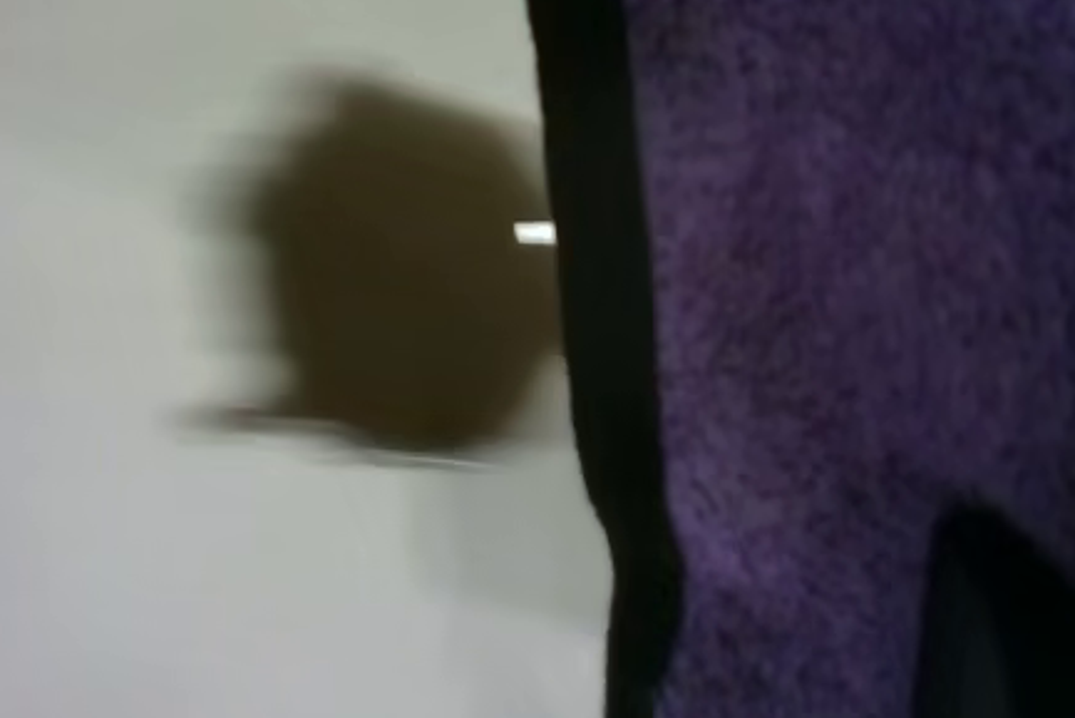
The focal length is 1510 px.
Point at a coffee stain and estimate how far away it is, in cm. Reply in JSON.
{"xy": [408, 299], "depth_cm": 19.9}
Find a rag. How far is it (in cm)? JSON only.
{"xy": [939, 247], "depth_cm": 10.7}
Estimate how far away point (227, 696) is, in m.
0.207
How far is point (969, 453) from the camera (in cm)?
10.9
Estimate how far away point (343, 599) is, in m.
0.204
